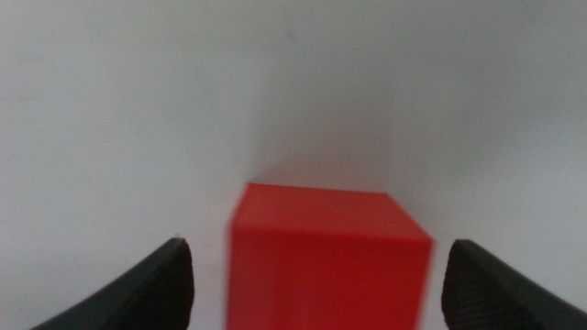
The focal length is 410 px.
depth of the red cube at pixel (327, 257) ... 11.5 centimeters
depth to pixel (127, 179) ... 15.3 centimeters
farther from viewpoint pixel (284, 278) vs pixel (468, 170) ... pixel (468, 170)
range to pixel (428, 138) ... 15.2 centimeters
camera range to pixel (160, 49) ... 14.5 centimeters
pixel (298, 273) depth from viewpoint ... 11.6 centimeters
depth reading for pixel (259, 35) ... 14.4 centimeters
